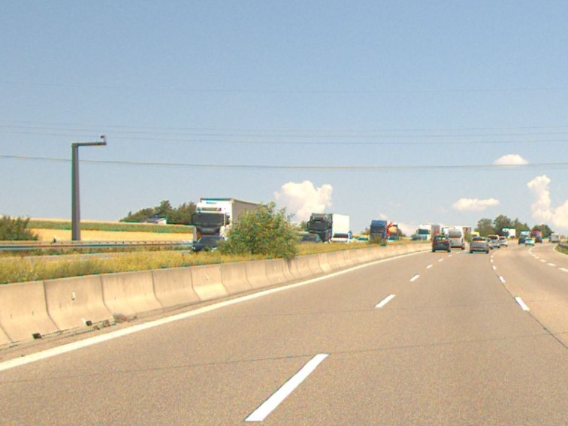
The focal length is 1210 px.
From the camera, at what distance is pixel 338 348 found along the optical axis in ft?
57.1

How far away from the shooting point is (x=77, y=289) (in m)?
20.5

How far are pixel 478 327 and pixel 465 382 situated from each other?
866 centimetres

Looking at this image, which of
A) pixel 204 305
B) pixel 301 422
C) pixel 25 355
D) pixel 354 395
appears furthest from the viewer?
pixel 204 305

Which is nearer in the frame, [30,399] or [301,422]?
[301,422]

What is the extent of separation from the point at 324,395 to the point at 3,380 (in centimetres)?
365

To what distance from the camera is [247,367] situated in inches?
578

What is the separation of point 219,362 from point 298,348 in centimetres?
197

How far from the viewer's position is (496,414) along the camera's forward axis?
10718 millimetres

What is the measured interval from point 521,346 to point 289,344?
3.45m

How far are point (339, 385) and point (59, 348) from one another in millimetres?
5513

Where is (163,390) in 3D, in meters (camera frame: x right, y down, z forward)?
(-1.20, 1.71, 12.52)

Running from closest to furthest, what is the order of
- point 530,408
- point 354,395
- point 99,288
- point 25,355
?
point 530,408
point 354,395
point 25,355
point 99,288

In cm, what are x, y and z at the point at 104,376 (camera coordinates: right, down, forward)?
(-195, 172, 1375)

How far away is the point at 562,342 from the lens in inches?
733

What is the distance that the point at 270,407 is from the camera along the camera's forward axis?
11170 mm

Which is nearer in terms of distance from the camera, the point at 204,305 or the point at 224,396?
the point at 224,396

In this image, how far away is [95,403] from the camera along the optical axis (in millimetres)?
11601

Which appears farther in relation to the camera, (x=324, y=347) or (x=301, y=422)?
(x=324, y=347)

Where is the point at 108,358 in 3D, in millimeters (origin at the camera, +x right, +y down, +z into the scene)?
(-2203, 1768, 15900)

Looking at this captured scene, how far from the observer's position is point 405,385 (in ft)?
42.5

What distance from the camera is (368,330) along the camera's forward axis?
20907mm

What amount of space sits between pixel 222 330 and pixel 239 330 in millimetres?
288
